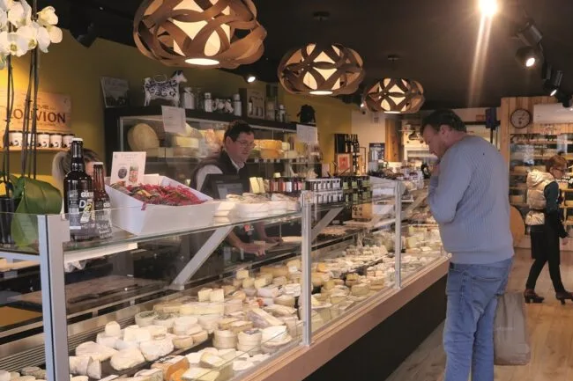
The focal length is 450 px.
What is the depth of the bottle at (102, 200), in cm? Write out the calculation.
Edge pixels: (97, 161), (104, 238)
True span ≈ 23.7 cm
Span in pixels = sqrt((104 - 97)^2 + (238 - 161)^2) = 77 px
Distance from the camera = focal length * true span / span in pixels = 450 * 23.7 / 77 = 138.5 cm
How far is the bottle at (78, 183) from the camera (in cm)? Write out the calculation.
Edge pixels: (75, 138), (80, 240)
True span ≈ 31.0 cm
Span in pixels = sqrt((80 - 75)^2 + (240 - 138)^2) = 102 px
Distance from the camera = focal length * true span / span in pixels = 450 * 31.0 / 102 = 136.8 cm
